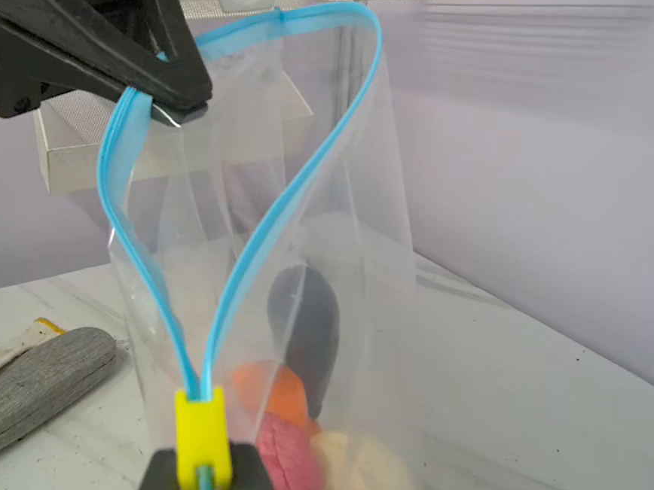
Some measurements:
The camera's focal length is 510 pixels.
Prompt: How far from the camera would you say the spot at x=605, y=156 is? No need to be exact.
Response: 57 cm

Prompt: Taking depth into account, what's the distance between the spot at x=496, y=476 and the spot at x=605, y=156? No need to be exact.
Response: 31 cm

Prompt: Estimate the distance between the camera and the spot at x=77, y=296. No need to be exact.
Response: 57 cm

Prompt: How far does the camera sit from the spot at x=496, y=476? No need to be exact.
Response: 44 cm

